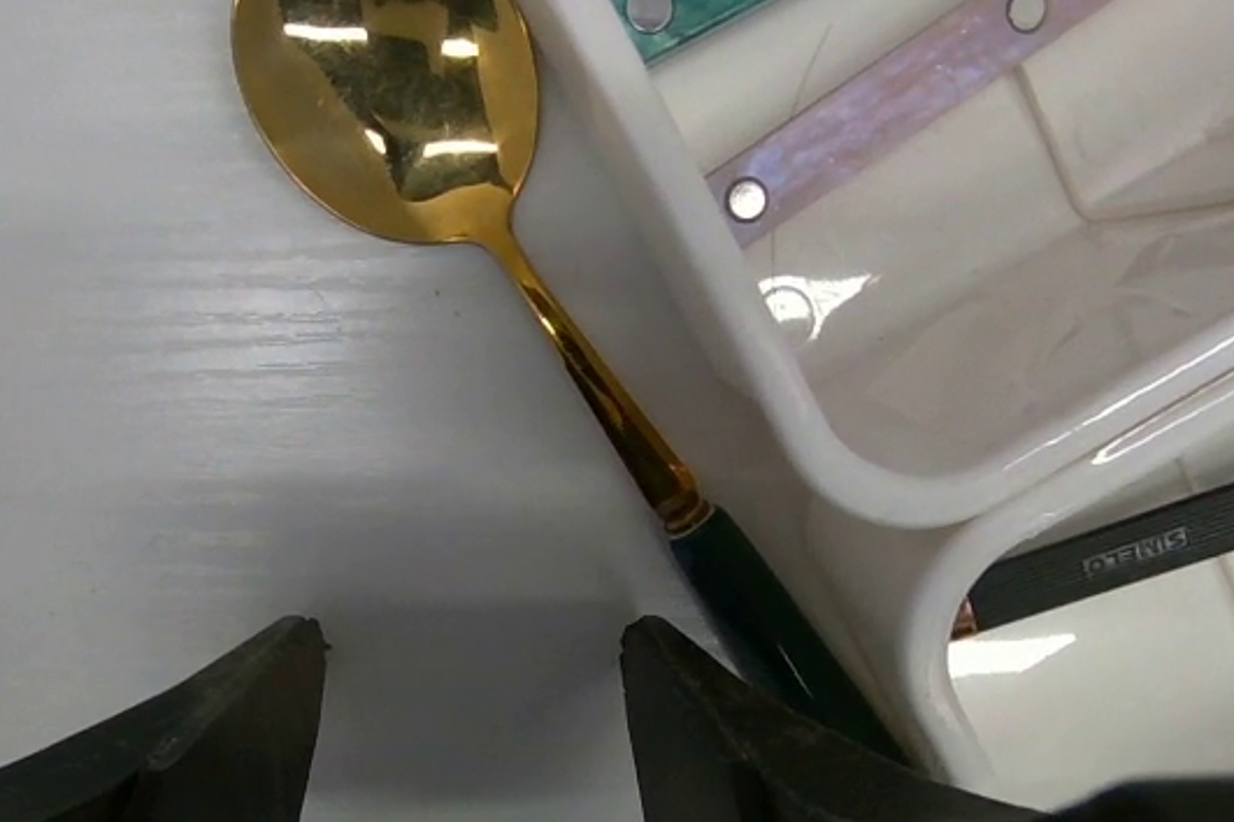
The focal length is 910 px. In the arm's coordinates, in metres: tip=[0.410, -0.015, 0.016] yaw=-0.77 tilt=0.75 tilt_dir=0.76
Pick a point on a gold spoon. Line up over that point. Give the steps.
Gold spoon: pixel (384, 73)
Spot straight below the gripper: (465, 630)
Offset right in the picture ≈ -0.009 m
Offset up in the picture ≈ 0.083 m
Picture right, in the arm's axes = (cos(yaw), sin(yaw)) = (cos(-0.77), sin(-0.77)) = (0.718, -0.696)
Picture up, in the arm's axes = (-sin(yaw), cos(yaw)) = (0.696, 0.718)
Move = offset right × picture right + offset up × picture up = -0.009 × (0.718, -0.696) + 0.083 × (0.696, 0.718) = (0.051, 0.066) m
New position = tip + move = (0.410, -0.015) + (0.051, 0.066) = (0.461, 0.051) m
Length of the move = √(0.051² + 0.066²) = 0.083 m
Lined up before moving (within 0.02 m)? 0.083 ≥ 0.02, so no
